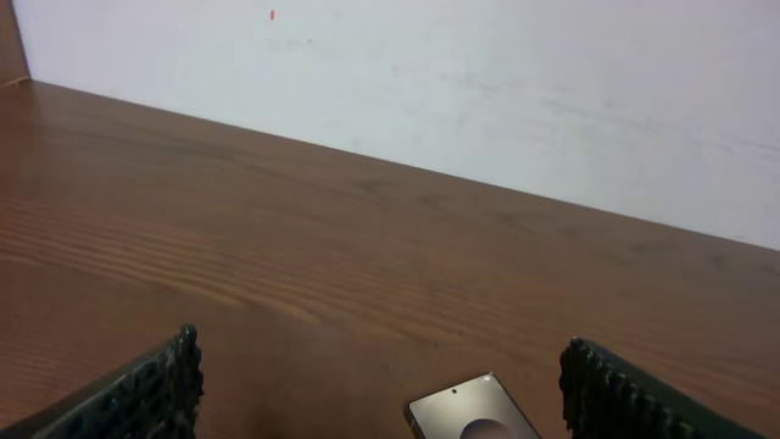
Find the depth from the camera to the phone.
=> About 26.8 cm.
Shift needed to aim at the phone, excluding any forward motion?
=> Right by 5.3 cm / down by 16.2 cm.
